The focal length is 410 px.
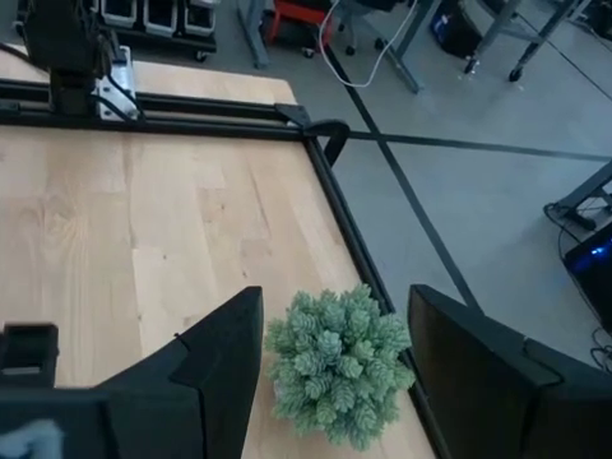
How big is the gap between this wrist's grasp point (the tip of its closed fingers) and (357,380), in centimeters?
27.9

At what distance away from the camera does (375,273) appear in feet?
1.916

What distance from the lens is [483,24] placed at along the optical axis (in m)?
3.558

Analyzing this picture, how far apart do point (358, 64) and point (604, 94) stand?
3.134 metres

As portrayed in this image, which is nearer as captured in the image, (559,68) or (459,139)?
(459,139)

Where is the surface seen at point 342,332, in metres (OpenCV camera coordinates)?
(0.033, 0.094, 0.378)

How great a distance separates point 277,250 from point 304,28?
2477 mm

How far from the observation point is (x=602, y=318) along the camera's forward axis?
2097 mm

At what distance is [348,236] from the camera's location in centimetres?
62.4

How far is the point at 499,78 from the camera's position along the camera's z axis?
12.000 ft

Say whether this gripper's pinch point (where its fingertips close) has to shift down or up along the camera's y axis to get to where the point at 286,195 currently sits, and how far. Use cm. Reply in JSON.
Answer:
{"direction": "up", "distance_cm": 7.2}

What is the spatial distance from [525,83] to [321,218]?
3967mm

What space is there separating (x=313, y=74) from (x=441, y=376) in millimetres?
2708

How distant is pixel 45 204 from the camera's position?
490mm

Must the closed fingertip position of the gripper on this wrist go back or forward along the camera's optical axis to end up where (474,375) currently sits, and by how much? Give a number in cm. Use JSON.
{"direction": "back", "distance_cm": 3.6}

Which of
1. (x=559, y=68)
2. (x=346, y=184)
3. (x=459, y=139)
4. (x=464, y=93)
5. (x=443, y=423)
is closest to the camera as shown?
(x=443, y=423)

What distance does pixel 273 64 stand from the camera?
2.503 metres

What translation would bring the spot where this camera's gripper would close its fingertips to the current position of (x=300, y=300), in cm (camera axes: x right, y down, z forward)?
(-1.3, 5.1, 30.3)

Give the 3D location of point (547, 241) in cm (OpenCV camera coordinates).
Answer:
(136.4, 6.8, 235.7)

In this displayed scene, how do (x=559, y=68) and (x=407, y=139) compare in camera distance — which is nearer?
(x=407, y=139)

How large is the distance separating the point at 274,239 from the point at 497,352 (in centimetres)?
52.3

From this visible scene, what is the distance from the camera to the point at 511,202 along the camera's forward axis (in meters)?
2.490

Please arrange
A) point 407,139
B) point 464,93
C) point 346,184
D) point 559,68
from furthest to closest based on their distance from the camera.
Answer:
point 559,68
point 464,93
point 407,139
point 346,184

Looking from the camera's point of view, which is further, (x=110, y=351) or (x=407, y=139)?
(x=407, y=139)

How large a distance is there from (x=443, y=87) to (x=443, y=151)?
2.840 feet

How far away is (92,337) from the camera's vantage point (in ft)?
1.368

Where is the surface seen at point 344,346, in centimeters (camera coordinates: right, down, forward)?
(3.5, 10.6, 37.7)
